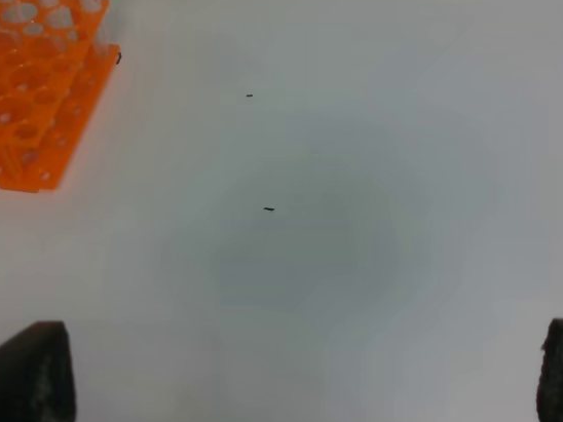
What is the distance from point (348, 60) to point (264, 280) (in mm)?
249

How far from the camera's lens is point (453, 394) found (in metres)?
0.382

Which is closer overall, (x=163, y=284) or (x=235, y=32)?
(x=163, y=284)

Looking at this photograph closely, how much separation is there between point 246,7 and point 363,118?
18.7 centimetres

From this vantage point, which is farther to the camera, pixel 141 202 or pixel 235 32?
pixel 235 32

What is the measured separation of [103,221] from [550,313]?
31.6 centimetres

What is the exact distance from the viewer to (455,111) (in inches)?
21.11

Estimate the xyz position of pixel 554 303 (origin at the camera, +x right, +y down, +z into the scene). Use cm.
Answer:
(18.3, 6.2, 42.2)

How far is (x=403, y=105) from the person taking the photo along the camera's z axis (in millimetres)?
540

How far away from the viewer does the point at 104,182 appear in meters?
0.480

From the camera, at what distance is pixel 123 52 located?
1.883ft

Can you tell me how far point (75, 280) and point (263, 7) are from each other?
34.0 cm

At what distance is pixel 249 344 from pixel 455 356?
0.428 feet

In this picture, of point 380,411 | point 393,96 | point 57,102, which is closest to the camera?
point 380,411

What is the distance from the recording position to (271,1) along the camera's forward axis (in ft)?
2.065

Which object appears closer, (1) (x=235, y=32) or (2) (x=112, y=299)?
(2) (x=112, y=299)

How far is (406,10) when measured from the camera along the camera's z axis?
0.624 meters

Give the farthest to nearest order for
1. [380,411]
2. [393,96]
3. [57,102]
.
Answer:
1. [393,96]
2. [57,102]
3. [380,411]

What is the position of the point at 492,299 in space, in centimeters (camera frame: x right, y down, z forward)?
(14.2, 5.9, 42.3)

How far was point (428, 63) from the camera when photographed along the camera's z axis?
0.575 m

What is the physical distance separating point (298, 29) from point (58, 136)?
0.253m

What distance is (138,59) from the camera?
569 millimetres

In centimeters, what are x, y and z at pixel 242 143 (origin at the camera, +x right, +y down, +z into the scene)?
(-3.1, -5.5, 50.9)
